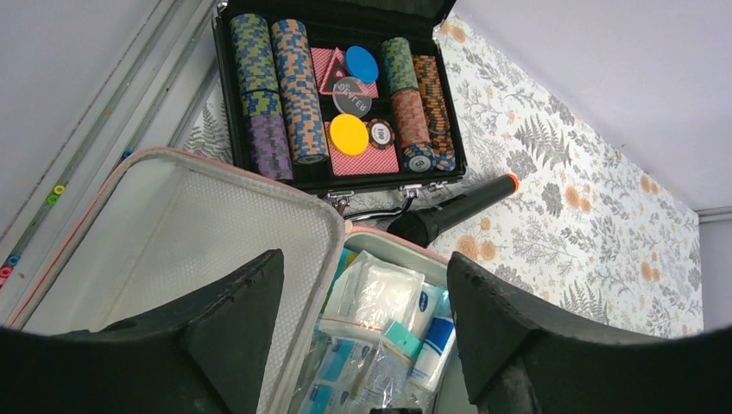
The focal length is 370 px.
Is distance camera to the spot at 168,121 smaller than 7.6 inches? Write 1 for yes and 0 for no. 0
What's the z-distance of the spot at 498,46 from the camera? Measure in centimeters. ~64.3 centimeters
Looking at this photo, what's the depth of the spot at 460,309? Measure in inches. ~4.9 inches
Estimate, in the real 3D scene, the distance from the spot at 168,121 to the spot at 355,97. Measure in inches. ~8.2 inches
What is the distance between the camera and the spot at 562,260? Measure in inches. ~24.6 inches
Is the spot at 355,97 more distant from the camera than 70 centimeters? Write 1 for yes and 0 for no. 0
